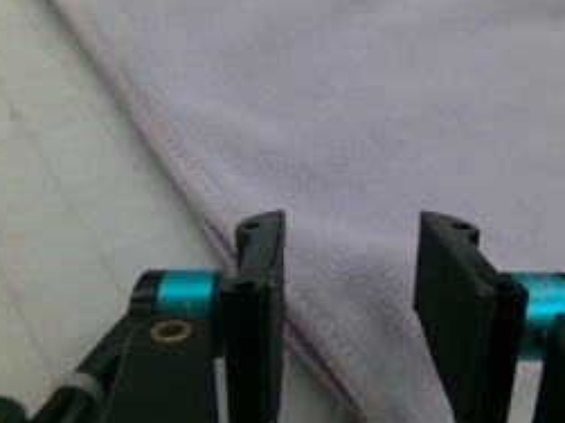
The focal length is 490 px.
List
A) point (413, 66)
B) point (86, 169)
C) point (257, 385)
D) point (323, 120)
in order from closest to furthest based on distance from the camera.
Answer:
point (257, 385), point (86, 169), point (323, 120), point (413, 66)

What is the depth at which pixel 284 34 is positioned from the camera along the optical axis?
0.615ft

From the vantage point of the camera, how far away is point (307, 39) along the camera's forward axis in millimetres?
190

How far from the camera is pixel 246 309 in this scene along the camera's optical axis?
70mm

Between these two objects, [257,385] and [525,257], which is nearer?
[257,385]

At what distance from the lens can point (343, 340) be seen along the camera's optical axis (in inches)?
3.83

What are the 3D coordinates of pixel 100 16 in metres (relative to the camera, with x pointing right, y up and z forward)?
(-0.062, 0.067, 0.173)

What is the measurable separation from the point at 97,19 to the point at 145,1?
2.0 cm

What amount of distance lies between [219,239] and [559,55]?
0.200m

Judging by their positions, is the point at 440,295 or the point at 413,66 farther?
the point at 413,66

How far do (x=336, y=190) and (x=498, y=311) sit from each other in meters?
0.077

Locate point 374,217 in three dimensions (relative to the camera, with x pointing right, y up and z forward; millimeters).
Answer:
(26, -2, 137)

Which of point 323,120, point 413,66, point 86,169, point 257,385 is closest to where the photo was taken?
point 257,385

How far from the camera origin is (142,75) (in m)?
0.159

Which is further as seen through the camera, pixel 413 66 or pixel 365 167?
pixel 413 66

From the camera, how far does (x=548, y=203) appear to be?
16.8 cm

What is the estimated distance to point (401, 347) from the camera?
0.336 ft

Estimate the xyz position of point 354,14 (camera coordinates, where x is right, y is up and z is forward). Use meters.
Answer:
(0.031, 0.083, 0.207)

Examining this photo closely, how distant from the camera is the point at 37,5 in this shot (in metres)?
0.173

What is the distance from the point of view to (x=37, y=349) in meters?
0.103

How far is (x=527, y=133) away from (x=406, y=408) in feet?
0.456

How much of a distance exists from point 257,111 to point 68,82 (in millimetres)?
58

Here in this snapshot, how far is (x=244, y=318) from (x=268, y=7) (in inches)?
6.14
